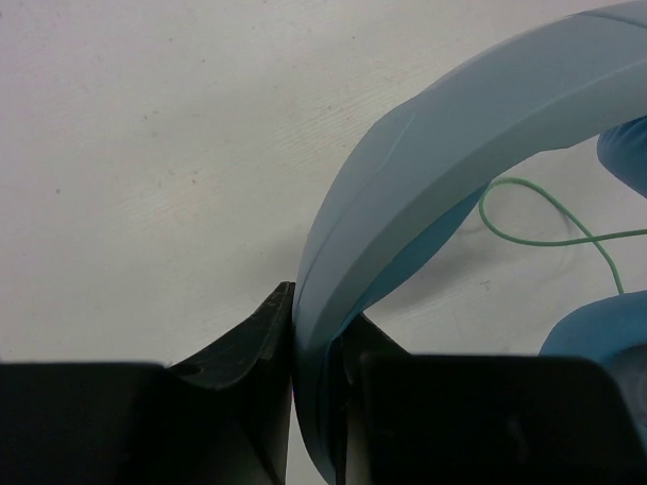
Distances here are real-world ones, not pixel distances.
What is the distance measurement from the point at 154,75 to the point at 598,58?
312 mm

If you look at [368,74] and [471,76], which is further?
[368,74]

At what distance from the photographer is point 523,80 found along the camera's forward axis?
0.244 feet

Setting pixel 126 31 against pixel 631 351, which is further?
pixel 126 31

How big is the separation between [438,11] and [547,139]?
30.5 centimetres

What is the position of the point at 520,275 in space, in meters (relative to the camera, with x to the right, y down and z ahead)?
(0.165, 0.028, 0.345)

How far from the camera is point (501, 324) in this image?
34.8 cm

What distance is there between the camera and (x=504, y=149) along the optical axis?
70 millimetres

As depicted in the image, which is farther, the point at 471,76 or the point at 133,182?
the point at 133,182

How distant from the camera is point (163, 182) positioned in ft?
1.045

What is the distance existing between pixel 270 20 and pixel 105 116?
0.469ft

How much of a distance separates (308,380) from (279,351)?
0.036ft

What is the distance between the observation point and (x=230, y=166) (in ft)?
1.053

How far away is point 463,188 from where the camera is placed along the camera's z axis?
73mm

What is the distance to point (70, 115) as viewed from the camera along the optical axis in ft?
1.015

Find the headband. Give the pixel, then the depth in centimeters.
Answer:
(442,145), 7.7 centimeters

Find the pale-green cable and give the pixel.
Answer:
(539, 236)

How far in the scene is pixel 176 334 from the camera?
33.0cm

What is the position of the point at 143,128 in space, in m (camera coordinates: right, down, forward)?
(-0.135, -0.086, 0.314)
